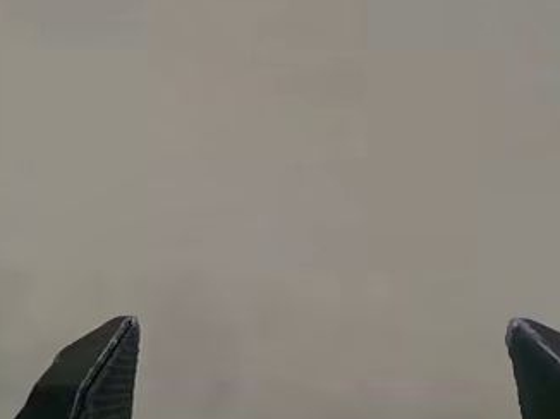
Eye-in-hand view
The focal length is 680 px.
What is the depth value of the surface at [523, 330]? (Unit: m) 0.098 meters.
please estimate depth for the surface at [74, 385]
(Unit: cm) 7.9 centimeters.
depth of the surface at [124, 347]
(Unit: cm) 9.4 centimeters.
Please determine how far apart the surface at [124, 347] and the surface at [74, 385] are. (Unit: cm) 1.5 centimeters.
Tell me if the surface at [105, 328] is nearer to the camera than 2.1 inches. No.
